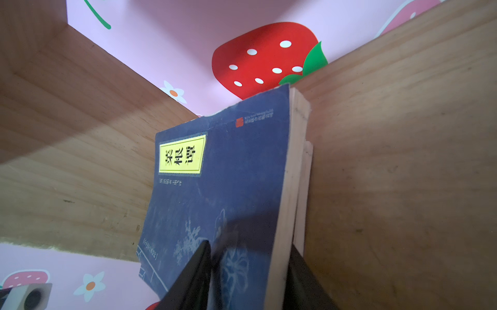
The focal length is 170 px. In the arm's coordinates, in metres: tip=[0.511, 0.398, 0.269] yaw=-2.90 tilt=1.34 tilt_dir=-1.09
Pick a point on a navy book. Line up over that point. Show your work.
Navy book: pixel (228, 158)
Going straight down, the gripper lands at: (246, 251)
Offset right in the picture ≈ 0.008 m (measured parallel to the ground, though from here the point appears left of the landing spot)
Offset up in the picture ≈ 0.043 m
Picture right, in the arm's axes = (cos(yaw), sin(yaw)) = (cos(-2.90), sin(-2.90)) = (-0.971, -0.239)
Picture up, in the arm's axes = (-sin(yaw), cos(yaw)) = (0.239, -0.971)
Move = offset right × picture right + offset up × picture up = 0.008 × (-0.971, -0.239) + 0.043 × (0.239, -0.971) = (0.003, -0.044) m
New position = tip + move = (0.511, 0.398) + (0.003, -0.044) = (0.514, 0.354) m
Length of the move = √(0.003² + (-0.044)²) = 0.044 m
Lined up to begin with (within 0.02 m)? 0.044 ≥ 0.02, so no
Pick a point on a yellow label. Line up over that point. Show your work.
Yellow label: pixel (180, 154)
Going straight down, the gripper lands at: (246, 251)
Offset right in the picture ≈ -0.053 m
Offset up in the picture ≈ 0.081 m
Picture right, in the arm's axes = (cos(yaw), sin(yaw)) = (cos(-2.90), sin(-2.90)) = (-0.971, -0.239)
Picture up, in the arm's axes = (-sin(yaw), cos(yaw)) = (0.239, -0.971)
Move = offset right × picture right + offset up × picture up = -0.053 × (-0.971, -0.239) + 0.081 × (0.239, -0.971) = (0.071, -0.066) m
New position = tip + move = (0.511, 0.398) + (0.071, -0.066) = (0.582, 0.332) m
Length of the move = √(0.071² + (-0.066)²) = 0.097 m
Lined up to begin with (within 0.02 m)? 0.097 ≥ 0.02, so no
